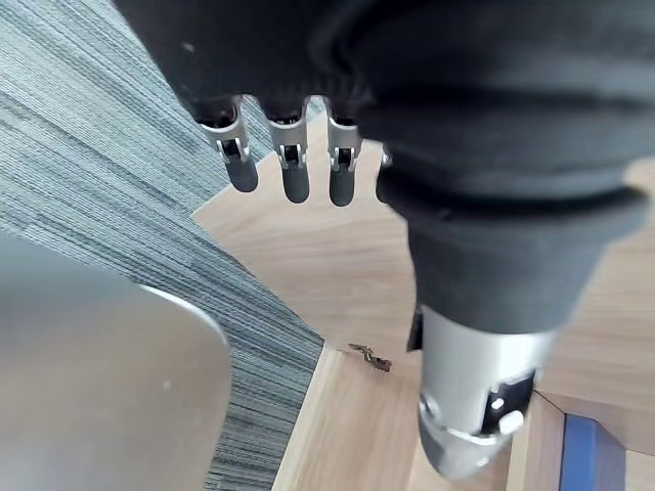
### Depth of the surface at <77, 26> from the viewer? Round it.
20in

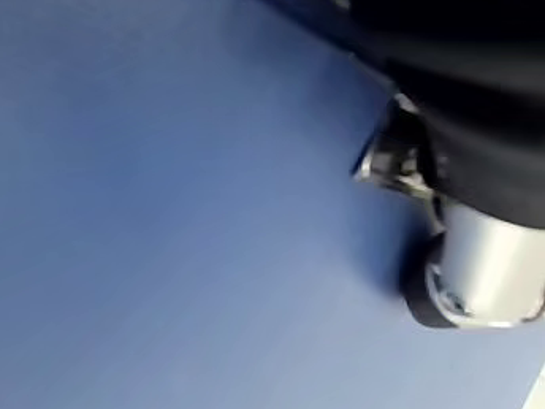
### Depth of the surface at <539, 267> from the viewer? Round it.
3in

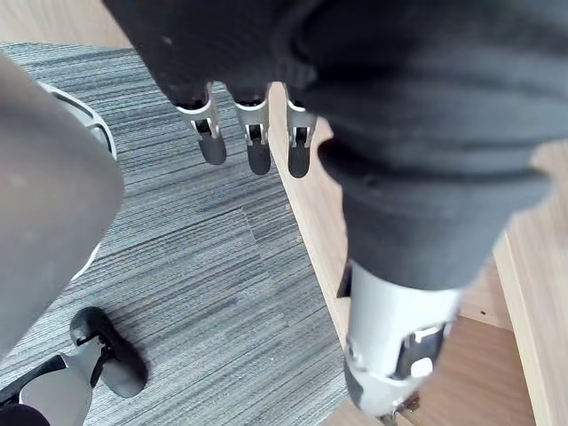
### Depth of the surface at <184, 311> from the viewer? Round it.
22in

